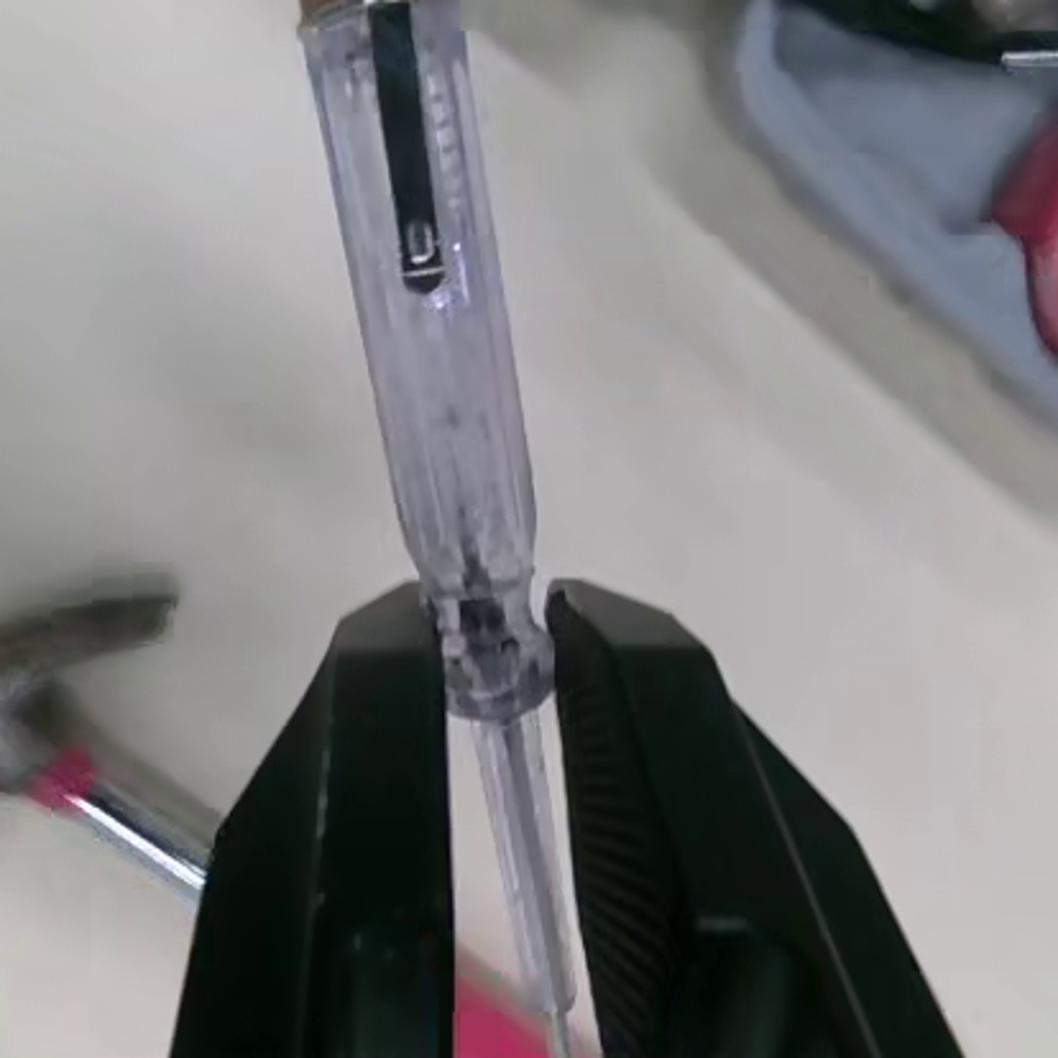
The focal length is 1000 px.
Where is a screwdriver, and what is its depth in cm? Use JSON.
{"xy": [382, 34], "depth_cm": 7.4}
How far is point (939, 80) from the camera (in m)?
0.15
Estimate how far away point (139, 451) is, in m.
0.16
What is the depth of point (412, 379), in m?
0.09
